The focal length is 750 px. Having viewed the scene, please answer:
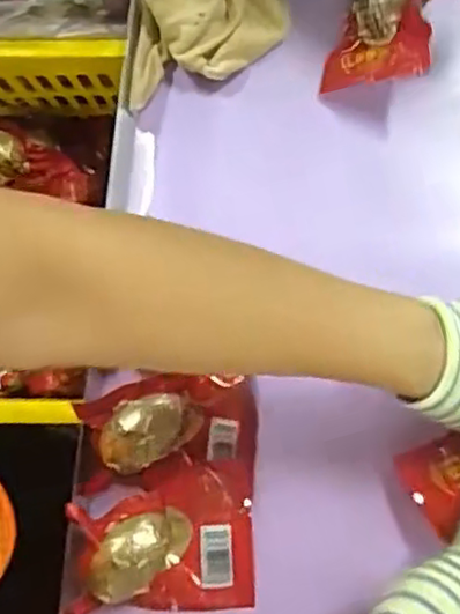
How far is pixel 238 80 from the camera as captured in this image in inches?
22.73

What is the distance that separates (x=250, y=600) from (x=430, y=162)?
334 millimetres

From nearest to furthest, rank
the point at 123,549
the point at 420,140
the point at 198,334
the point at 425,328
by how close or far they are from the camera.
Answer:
the point at 198,334 → the point at 425,328 → the point at 123,549 → the point at 420,140

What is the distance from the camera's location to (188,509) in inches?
20.89

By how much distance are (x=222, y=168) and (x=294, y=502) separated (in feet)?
0.832

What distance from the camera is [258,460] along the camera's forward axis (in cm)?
53.1

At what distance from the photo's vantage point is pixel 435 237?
0.587 m

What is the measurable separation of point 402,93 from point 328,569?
34.2cm

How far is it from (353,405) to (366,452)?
0.032 meters

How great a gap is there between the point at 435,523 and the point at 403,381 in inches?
5.47

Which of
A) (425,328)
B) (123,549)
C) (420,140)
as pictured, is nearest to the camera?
(425,328)

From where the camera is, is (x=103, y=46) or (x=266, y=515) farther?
(x=103, y=46)

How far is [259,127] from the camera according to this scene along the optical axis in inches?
22.90

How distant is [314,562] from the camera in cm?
51.9

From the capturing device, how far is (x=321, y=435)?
522mm

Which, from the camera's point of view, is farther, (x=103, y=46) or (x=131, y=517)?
(x=103, y=46)

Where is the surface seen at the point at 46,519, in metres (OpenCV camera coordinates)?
(-0.185, 0.214, 0.855)

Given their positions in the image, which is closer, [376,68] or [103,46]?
[376,68]

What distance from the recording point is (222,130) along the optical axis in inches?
23.02

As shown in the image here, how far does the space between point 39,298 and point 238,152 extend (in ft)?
1.049

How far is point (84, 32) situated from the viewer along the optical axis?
0.615 meters

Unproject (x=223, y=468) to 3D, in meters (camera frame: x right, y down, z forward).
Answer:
(-0.002, 0.106, 0.531)

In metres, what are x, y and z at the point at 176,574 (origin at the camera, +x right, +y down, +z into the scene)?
(-0.032, 0.170, 0.533)
